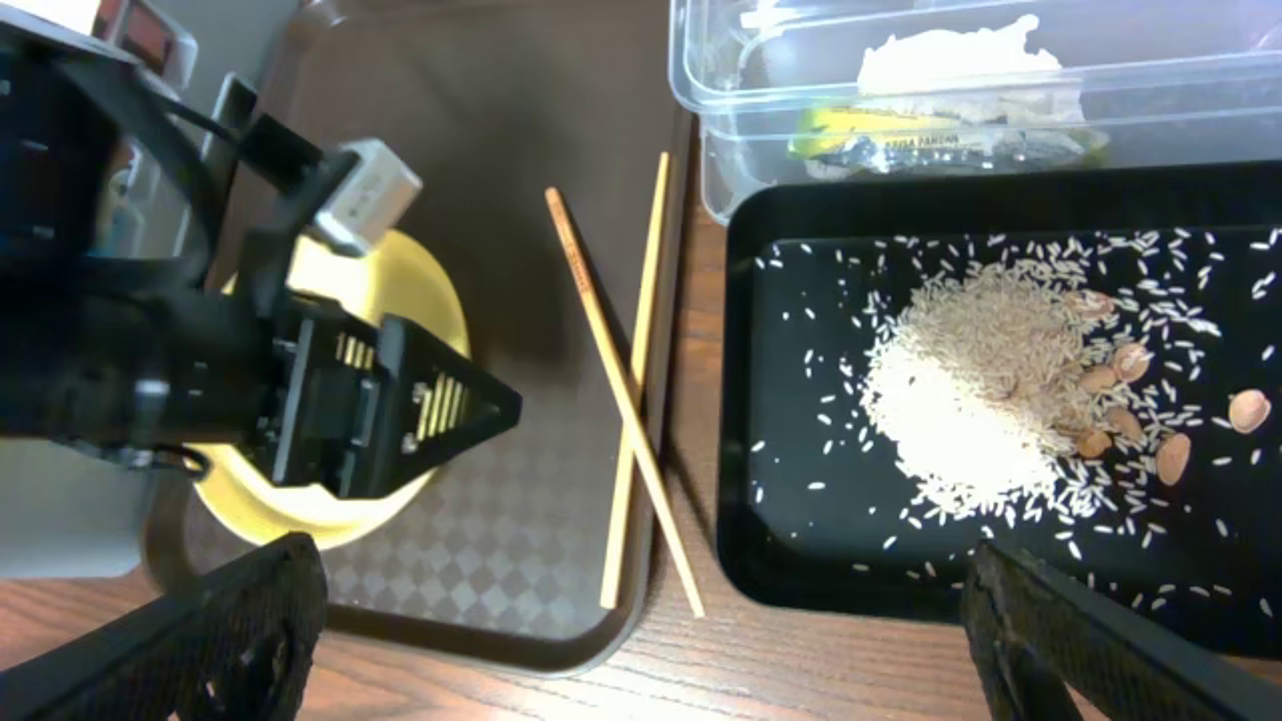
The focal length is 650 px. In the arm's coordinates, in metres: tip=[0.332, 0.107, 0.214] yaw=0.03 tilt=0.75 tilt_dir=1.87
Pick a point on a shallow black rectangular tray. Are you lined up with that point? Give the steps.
Shallow black rectangular tray: pixel (794, 537)
Going straight down, the gripper lands at: (754, 567)
Error right in the image ≈ 0.018 m
Error up in the image ≈ 0.013 m
Image right, in the arm's axes = (cos(yaw), sin(yaw)) = (cos(0.03), sin(0.03)) = (1.000, 0.030)
Image up, in the arm's axes = (-sin(yaw), cos(yaw)) = (-0.030, 1.000)
Move = error right × image right + error up × image up = 0.018 × (1.000, 0.030) + 0.013 × (-0.030, 1.000) = (0.018, 0.014) m
Goal = tip + move = (0.332, 0.107) + (0.018, 0.014) = (0.350, 0.121) m
Distance to move = √(0.018² + 0.014²) = 0.023 m
Lined up (within 0.02 m)? 0.023 ≥ 0.02, so no
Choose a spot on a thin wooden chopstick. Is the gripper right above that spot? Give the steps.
Thin wooden chopstick: pixel (611, 361)
Going straight down, the gripper lands at: (754, 567)
Error right in the image ≈ -0.067 m
Error up in the image ≈ 0.100 m
Image right, in the arm's axes = (cos(yaw), sin(yaw)) = (cos(0.03), sin(0.03)) = (1.000, 0.030)
Image up, in the arm's axes = (-sin(yaw), cos(yaw)) = (-0.030, 1.000)
Move = error right × image right + error up × image up = -0.067 × (1.000, 0.030) + 0.100 × (-0.030, 1.000) = (-0.070, 0.098) m
Goal = tip + move = (0.332, 0.107) + (-0.070, 0.098) = (0.262, 0.205) m
Distance to move = √((-0.070)² + 0.098²) = 0.120 m
Lined up (within 0.02 m)? 0.120 ≥ 0.02, so no
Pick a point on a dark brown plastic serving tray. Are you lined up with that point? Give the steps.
Dark brown plastic serving tray: pixel (509, 91)
Going straight down, the gripper lands at: (754, 567)
Error right in the image ≈ -0.136 m
Error up in the image ≈ 0.280 m
Image right, in the arm's axes = (cos(yaw), sin(yaw)) = (cos(0.03), sin(0.03)) = (1.000, 0.030)
Image up, in the arm's axes = (-sin(yaw), cos(yaw)) = (-0.030, 1.000)
Move = error right × image right + error up × image up = -0.136 × (1.000, 0.030) + 0.280 × (-0.030, 1.000) = (-0.144, 0.276) m
Goal = tip + move = (0.332, 0.107) + (-0.144, 0.276) = (0.188, 0.383) m
Distance to move = √((-0.144)² + 0.276²) = 0.311 m
Lined up (within 0.02 m)? 0.311 ≥ 0.02, so no
